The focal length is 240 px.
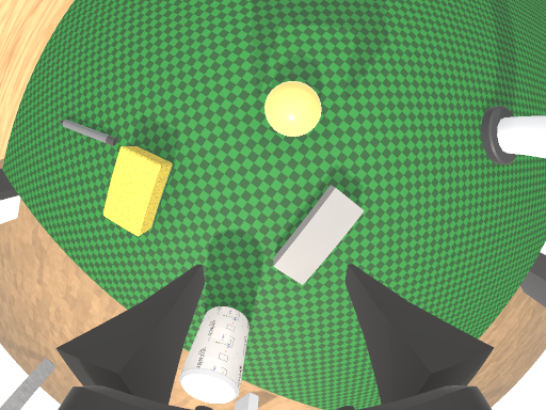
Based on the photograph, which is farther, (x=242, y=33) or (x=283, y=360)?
(x=283, y=360)

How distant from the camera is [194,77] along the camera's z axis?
24.9 cm

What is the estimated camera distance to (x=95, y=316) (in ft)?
3.820

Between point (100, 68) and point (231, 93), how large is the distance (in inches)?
8.12

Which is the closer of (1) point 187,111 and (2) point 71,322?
(1) point 187,111

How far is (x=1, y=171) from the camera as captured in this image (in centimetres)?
79.4

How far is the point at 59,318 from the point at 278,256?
206.7 cm

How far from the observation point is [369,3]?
0.221 metres

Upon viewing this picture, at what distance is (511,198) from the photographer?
0.270 m

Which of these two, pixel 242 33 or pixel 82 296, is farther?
pixel 82 296

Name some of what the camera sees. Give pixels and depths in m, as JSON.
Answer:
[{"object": "sponge", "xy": [137, 189], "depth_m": 0.236}, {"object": "marker", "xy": [90, 132], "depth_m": 0.251}, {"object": "ball", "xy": [292, 108], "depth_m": 0.203}, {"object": "block", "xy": [317, 235], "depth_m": 0.260}, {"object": "can", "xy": [217, 357], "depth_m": 0.213}]

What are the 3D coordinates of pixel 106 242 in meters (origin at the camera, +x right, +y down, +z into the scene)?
(-0.245, 0.056, 0.295)

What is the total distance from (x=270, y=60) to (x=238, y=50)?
40mm

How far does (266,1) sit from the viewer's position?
22.6cm

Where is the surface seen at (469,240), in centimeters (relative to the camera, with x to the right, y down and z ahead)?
(30.4, 5.5, 28.5)

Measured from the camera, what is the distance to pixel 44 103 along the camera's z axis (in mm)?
250

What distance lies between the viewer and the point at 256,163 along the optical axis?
0.884 ft

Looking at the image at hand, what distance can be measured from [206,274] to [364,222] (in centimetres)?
21.1
